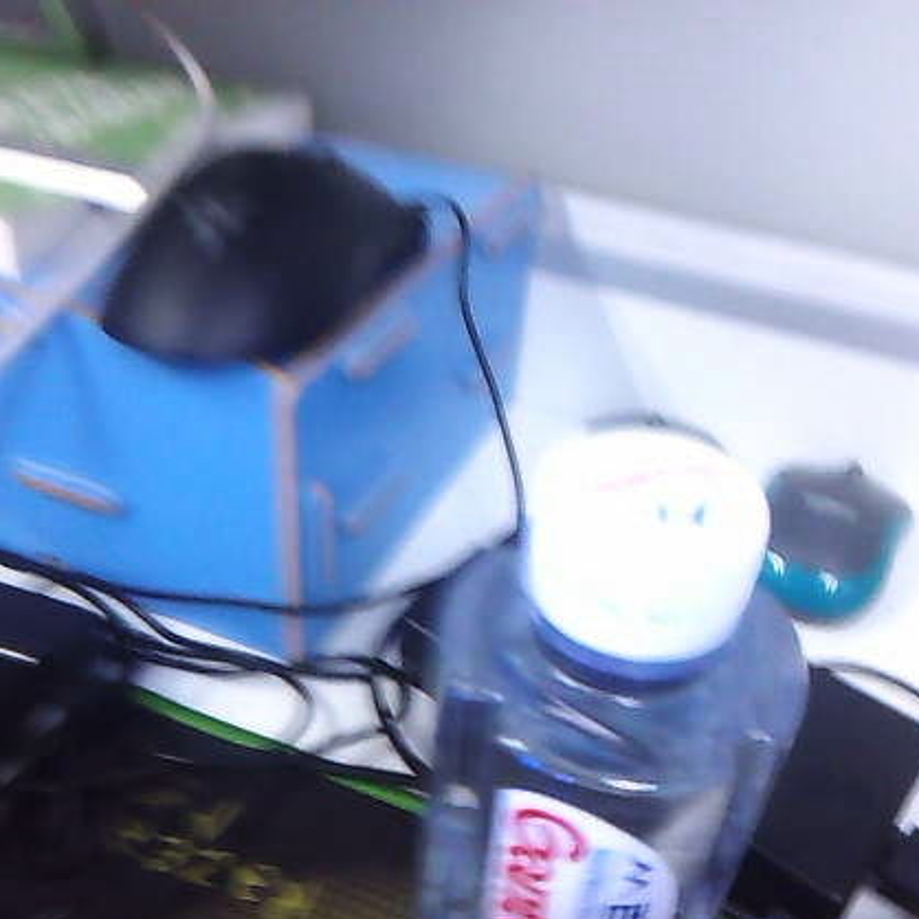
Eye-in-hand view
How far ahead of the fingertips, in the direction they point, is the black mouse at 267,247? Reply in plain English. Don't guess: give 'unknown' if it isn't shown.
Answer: The forward distance from the fingertips along the approach axis to the black mouse at 267,247 is 22.9 centimeters.
